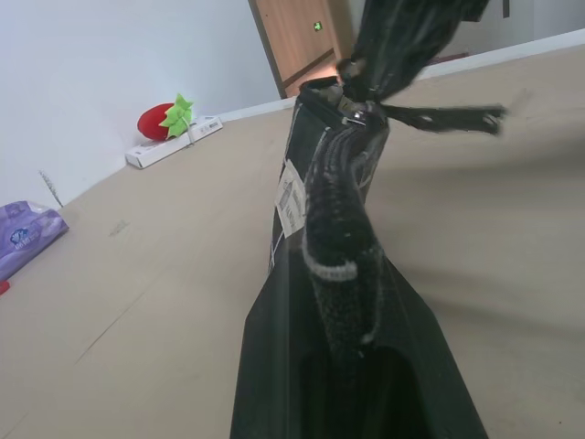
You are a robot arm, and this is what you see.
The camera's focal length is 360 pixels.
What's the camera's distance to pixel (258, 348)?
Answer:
Around 63 mm
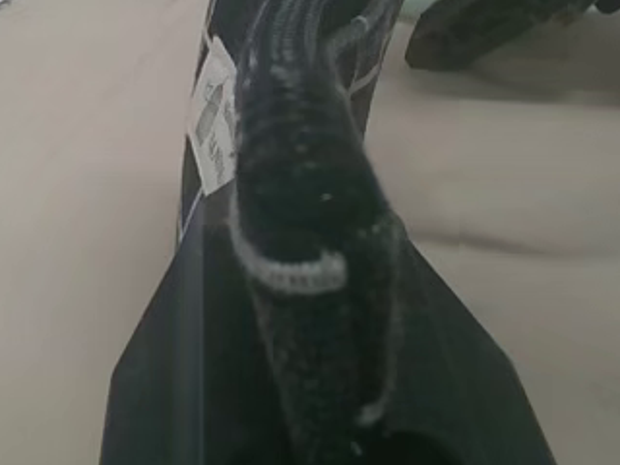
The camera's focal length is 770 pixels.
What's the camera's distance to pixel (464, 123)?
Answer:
Around 276 mm
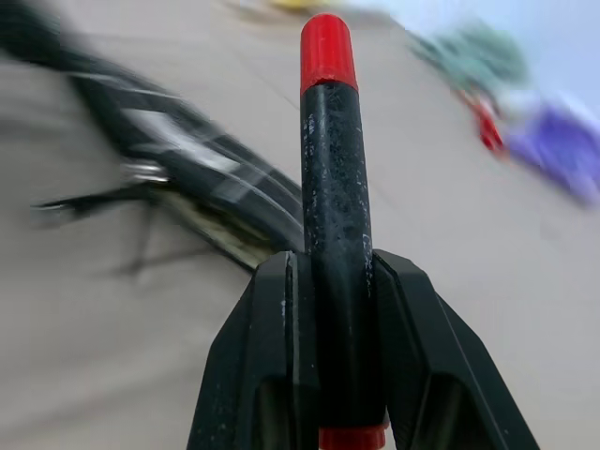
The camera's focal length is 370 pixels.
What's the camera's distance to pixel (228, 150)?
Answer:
Around 220 mm
